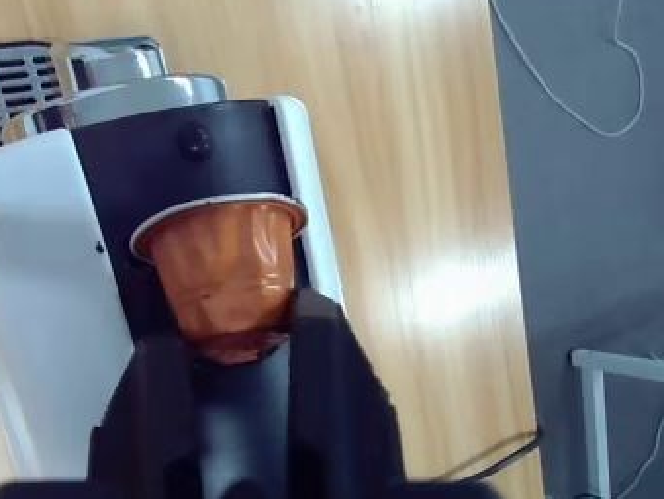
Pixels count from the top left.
Depth-wise, the spot at (614, 198) exceeds the orange capsule at pixel (222, 272) by 182.2cm.
Depth-wise, the spot at (600, 368) exceeds the spot at (490, 345) by 124.2cm.
Depth-wise, the spot at (576, 233) exceeds the spot at (463, 220) by 134.2cm.
